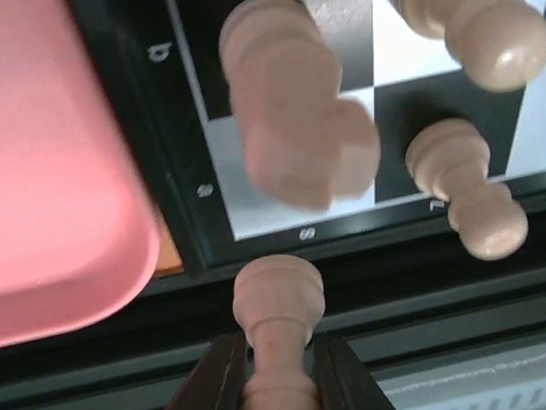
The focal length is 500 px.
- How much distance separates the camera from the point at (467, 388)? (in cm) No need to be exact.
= 23
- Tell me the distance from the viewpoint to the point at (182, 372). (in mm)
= 187
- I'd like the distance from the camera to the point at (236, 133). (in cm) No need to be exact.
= 9
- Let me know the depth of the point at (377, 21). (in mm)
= 83
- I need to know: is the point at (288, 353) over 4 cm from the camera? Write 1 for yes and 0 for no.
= 1
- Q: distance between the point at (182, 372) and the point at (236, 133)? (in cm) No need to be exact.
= 12
